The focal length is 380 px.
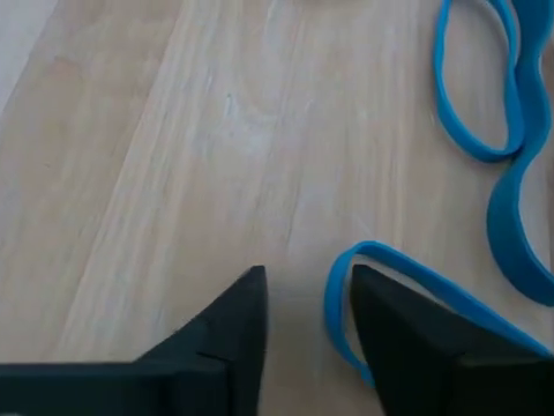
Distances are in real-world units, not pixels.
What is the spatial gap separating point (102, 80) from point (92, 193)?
0.136 ft

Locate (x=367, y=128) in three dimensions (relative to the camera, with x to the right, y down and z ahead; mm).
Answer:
(29, -26, 122)

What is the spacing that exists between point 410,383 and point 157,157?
0.306ft

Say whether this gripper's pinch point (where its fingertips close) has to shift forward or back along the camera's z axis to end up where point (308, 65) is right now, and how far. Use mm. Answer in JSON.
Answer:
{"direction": "forward", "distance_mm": 20}

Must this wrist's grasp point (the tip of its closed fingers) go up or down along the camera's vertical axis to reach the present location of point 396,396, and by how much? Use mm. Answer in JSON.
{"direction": "down", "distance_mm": 19}

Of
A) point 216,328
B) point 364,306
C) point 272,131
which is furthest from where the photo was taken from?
point 272,131

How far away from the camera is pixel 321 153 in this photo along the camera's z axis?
0.388ft

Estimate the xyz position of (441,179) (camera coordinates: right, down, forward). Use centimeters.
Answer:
(5.1, -0.9, 11.7)

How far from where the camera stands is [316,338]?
99mm

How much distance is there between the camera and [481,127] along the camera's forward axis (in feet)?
0.405

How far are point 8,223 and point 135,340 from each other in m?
0.052

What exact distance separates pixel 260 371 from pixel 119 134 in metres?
0.085

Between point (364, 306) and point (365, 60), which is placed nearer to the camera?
point (364, 306)

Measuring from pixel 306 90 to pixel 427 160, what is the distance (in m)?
0.046

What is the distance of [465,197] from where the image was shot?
116 millimetres

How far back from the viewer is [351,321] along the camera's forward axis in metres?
0.101

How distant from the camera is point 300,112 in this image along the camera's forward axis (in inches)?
4.84

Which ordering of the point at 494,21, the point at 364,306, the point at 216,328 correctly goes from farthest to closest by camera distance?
the point at 494,21 > the point at 364,306 > the point at 216,328

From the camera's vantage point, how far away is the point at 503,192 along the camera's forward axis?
11.1cm

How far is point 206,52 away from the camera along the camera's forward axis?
13.1 centimetres

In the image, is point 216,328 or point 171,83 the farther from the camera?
point 171,83

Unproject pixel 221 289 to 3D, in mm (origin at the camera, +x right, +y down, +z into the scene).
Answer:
(-16, 22, 103)

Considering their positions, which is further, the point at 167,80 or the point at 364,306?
the point at 167,80

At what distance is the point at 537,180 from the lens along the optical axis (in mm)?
117

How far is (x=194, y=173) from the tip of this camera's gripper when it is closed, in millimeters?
46

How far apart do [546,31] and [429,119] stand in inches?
2.01

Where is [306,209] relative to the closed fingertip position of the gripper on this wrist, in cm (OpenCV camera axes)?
(0.0, -2.0, 0.3)
